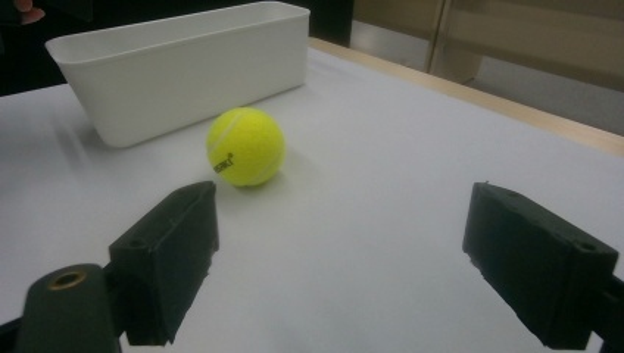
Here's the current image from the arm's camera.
1. Along the camera's optical axis, how much farther is point x=549, y=202 than point x=543, y=299, in inches?
7.7 inches
2. What's the z-distance of point x=618, y=162 from the camera, in inches?
12.2 inches
3. What distance is there between point x=543, y=299 and point x=495, y=265, in inches?
0.6 inches
4. whats closer to the camera point x=275, y=105 or point x=495, y=265
point x=495, y=265
